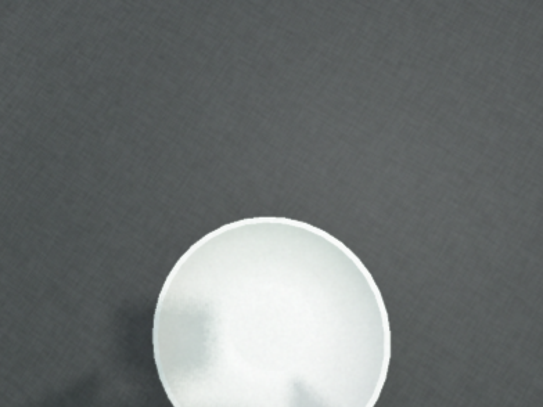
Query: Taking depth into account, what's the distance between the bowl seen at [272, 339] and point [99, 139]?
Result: 0.179 m.
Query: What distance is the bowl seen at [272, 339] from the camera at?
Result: 0.377 m.
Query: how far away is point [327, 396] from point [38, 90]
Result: 0.283 m.
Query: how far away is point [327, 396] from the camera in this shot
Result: 0.359 m.
